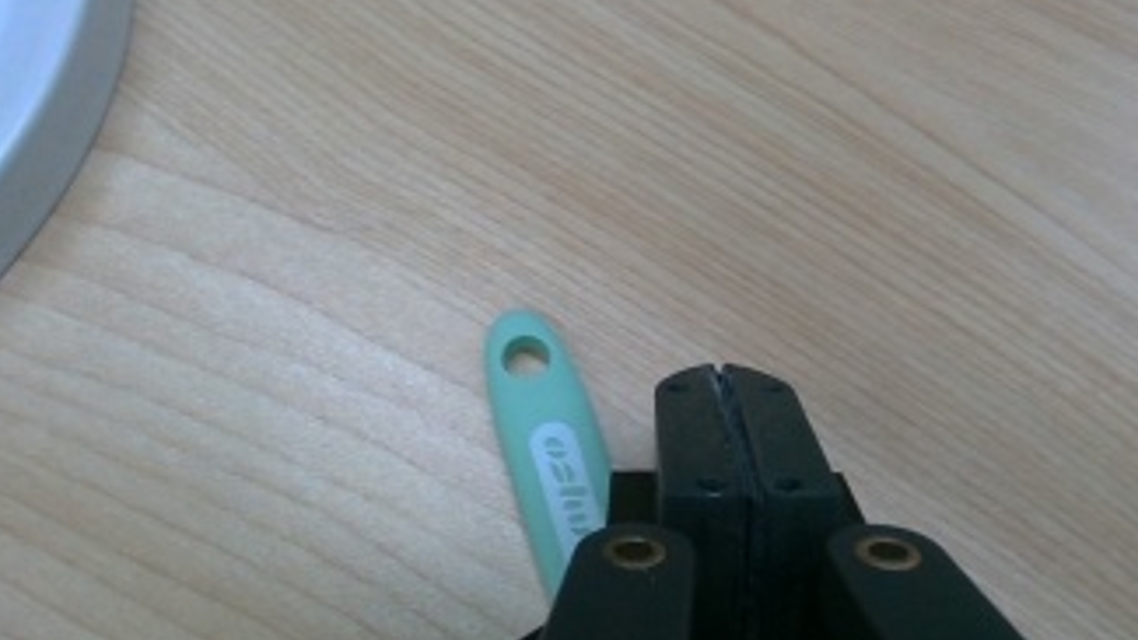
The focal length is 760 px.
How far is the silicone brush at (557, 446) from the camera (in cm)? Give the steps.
Physical size ~ 1.5 cm
Opposite edges: (508, 461), (599, 434)
Size in pixels = sqrt((599 - 508)**2 + (461 - 434)**2) = 95 px
Depth = focal length * physical size / size in pixels = 760 * 1.5 / 95 = 12.0 cm
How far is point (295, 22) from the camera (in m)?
0.147
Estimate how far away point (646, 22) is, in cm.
15.6
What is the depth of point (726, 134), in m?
0.148
